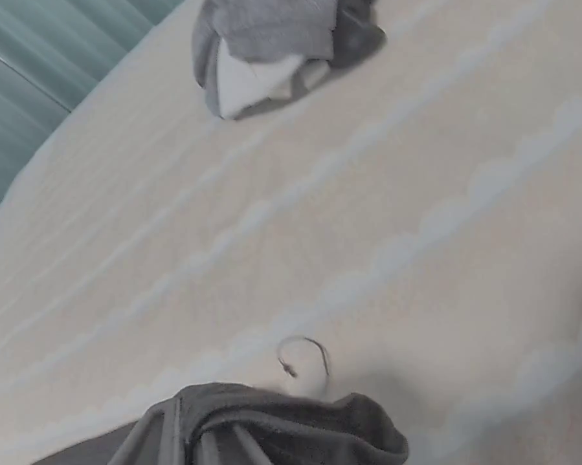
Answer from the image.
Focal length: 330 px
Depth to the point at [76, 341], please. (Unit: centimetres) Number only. 25.0
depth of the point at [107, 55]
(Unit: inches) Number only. 47.6
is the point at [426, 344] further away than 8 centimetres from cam Yes
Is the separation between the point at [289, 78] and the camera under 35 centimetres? Yes
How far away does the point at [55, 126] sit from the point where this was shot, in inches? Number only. 53.1
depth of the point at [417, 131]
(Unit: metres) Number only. 0.188
